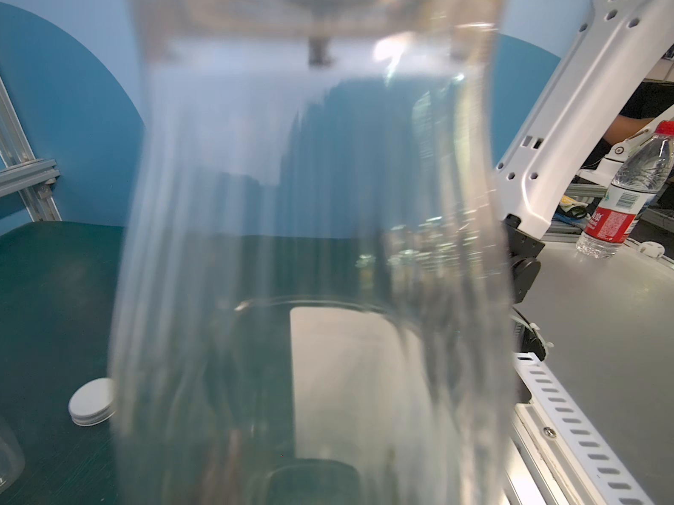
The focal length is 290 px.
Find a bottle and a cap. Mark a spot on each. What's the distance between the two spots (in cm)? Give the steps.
Bottle: pixel (640, 178), depth ≈ 46.0 cm
Cap: pixel (90, 410), depth ≈ 24.5 cm
Gap across the image ≈ 75.6 cm
Depth gap = 46.0 - 24.5 = 21.5 cm
Total distance = √(gap across the image² + depth gap²) = √(75.6² + 21.5²) = 78.6 cm
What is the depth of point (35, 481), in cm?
20.8
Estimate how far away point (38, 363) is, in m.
0.289
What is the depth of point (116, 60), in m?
0.448
